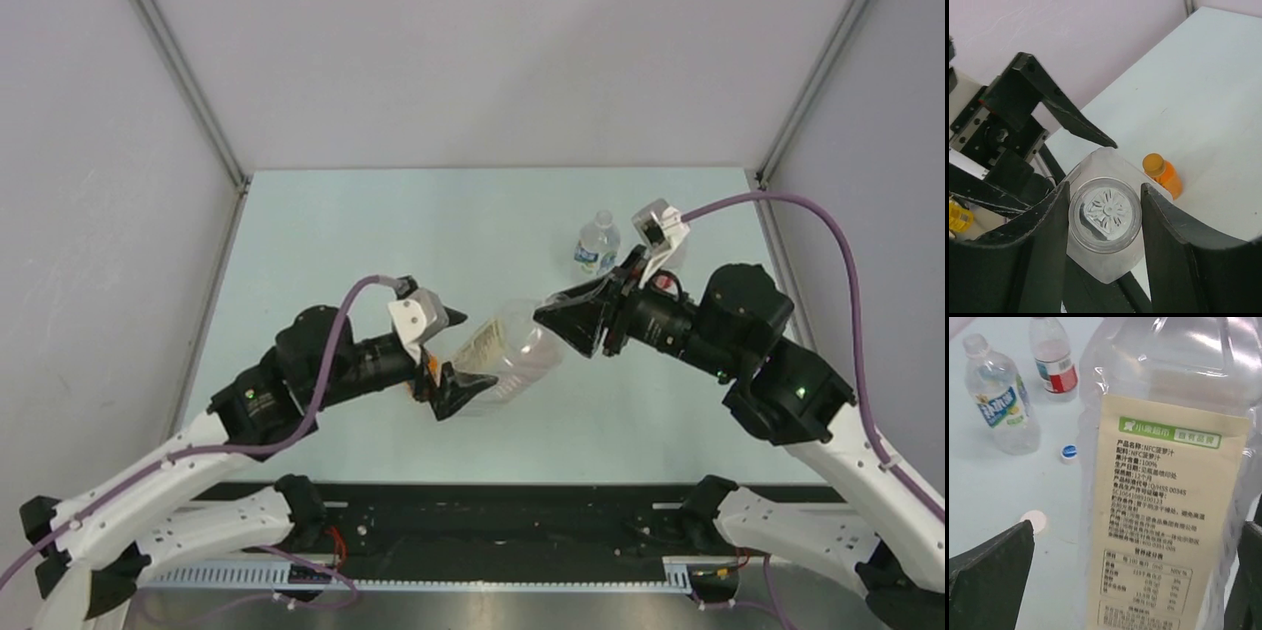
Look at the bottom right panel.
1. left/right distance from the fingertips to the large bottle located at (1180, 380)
16 mm to the right
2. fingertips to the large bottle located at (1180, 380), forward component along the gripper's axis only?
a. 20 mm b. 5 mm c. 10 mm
a
